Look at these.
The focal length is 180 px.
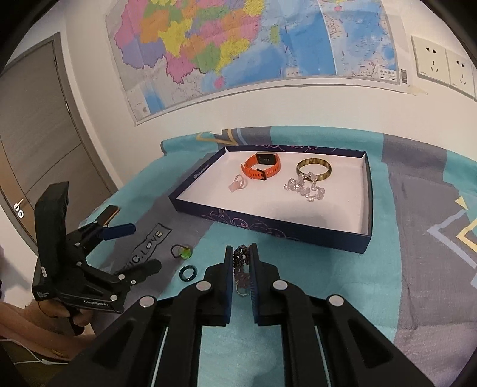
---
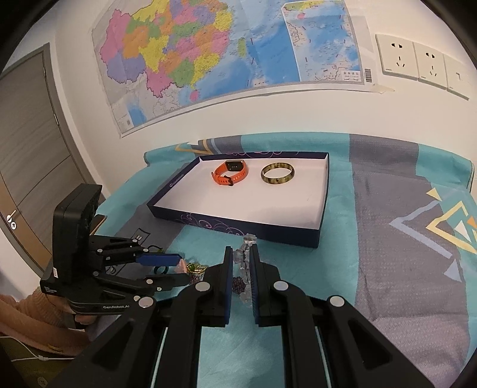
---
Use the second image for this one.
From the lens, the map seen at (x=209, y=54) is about 0.318 metres away.
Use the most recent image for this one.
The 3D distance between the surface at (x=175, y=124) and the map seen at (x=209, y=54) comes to 0.253 metres.
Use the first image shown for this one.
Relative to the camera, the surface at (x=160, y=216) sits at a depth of 0.310 metres.
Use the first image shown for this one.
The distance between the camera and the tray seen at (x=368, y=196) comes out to 0.195 metres.
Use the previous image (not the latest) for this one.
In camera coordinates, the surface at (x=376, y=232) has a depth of 0.173 metres.
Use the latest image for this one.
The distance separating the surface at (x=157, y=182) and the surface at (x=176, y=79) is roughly 0.299 metres.
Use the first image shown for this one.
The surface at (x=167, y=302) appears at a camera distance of 0.071 metres.
